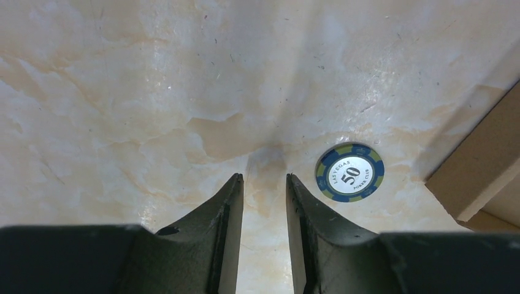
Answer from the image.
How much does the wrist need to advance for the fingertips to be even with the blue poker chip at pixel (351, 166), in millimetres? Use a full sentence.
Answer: In the gripper's forward direction, the gap from the tips to the blue poker chip at pixel (351, 166) measures 10 mm.
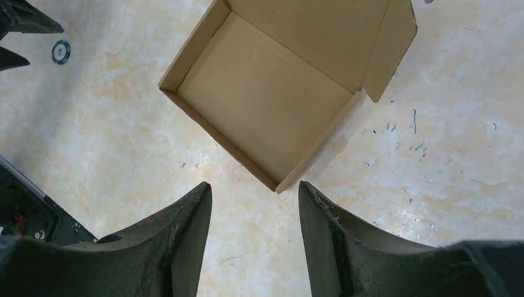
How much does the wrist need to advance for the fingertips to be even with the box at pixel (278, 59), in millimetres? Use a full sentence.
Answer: In the gripper's forward direction, the gap from the tips to the box at pixel (278, 59) measures 203 mm.
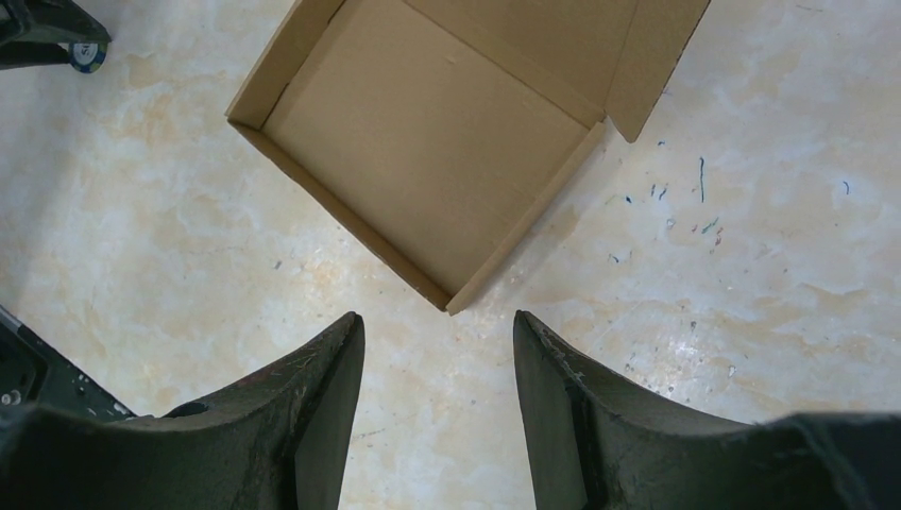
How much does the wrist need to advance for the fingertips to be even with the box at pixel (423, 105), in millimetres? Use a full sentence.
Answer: In the gripper's forward direction, the gap from the tips to the box at pixel (423, 105) measures 183 mm.
